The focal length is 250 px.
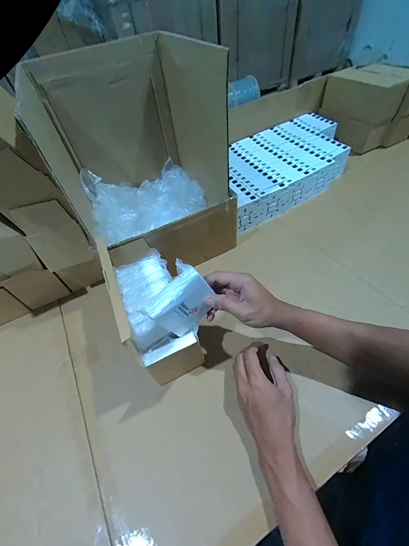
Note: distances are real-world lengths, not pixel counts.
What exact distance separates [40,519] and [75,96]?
0.729 metres

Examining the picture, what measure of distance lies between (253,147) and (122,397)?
756mm

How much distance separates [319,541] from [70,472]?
0.340 meters

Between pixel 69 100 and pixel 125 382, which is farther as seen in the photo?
pixel 69 100

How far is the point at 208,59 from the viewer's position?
1.229ft

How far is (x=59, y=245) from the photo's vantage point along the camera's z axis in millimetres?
447

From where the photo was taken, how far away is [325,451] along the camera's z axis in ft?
1.187

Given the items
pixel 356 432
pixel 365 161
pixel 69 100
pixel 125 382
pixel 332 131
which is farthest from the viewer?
pixel 365 161

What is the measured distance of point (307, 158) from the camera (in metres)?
0.697

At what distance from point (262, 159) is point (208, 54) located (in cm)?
38.0

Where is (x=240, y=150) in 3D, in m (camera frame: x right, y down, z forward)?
(0.111, -0.373, 0.752)

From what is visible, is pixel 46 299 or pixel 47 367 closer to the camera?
pixel 47 367

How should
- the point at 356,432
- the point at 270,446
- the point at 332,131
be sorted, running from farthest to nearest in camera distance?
the point at 332,131, the point at 356,432, the point at 270,446

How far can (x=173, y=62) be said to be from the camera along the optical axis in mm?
469

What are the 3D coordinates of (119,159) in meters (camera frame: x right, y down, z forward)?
(-0.219, -0.292, 0.635)

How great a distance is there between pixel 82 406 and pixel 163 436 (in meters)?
0.150

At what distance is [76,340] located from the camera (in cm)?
51.0

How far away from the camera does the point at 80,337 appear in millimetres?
513

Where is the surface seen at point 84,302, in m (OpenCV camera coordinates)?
(-0.276, 0.069, 0.565)

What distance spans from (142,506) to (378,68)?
1224mm

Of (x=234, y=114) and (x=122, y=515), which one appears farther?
(x=234, y=114)

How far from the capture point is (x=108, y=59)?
0.499 meters

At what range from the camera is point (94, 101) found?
538 millimetres
